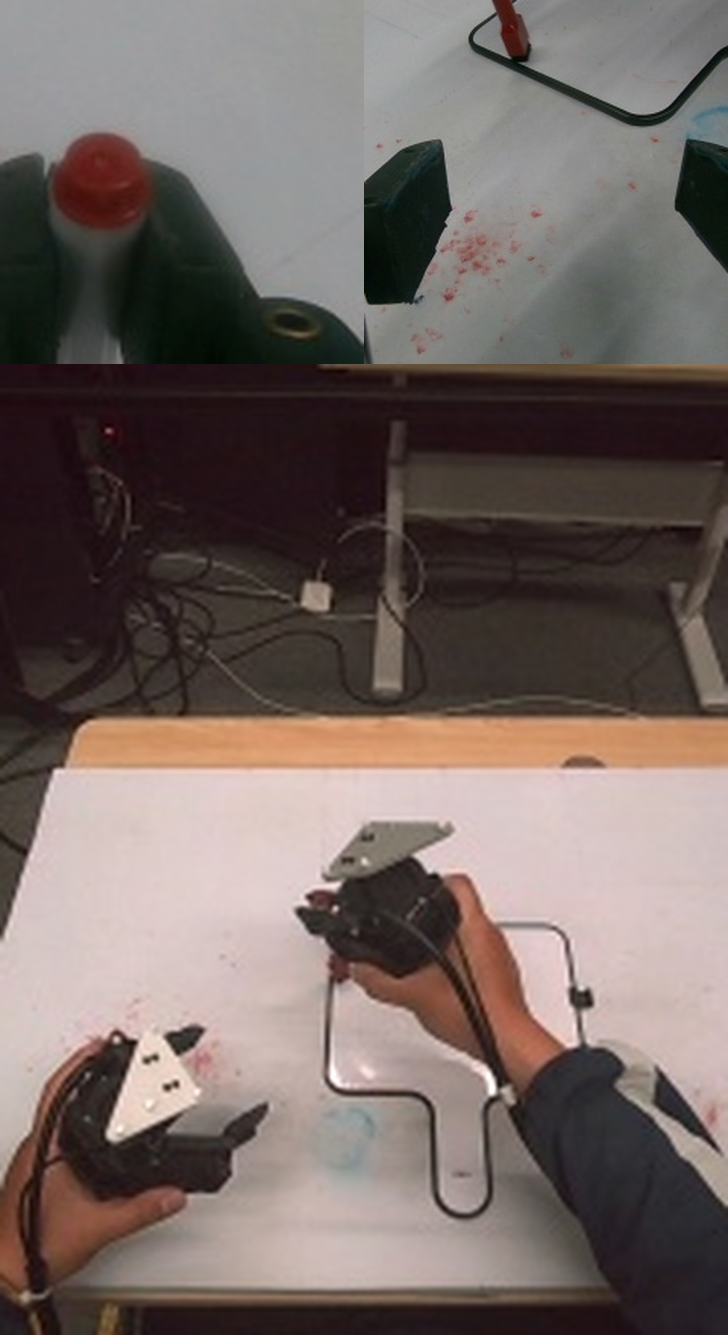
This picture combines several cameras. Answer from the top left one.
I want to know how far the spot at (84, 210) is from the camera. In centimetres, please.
about 8.6 centimetres

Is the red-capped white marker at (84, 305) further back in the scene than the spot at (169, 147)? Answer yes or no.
no

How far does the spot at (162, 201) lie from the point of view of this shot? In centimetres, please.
about 9.4 centimetres

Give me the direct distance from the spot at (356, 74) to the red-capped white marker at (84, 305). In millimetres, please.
about 220 millimetres

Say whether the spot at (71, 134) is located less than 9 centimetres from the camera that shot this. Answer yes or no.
no

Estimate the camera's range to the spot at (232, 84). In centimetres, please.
about 27.1 centimetres

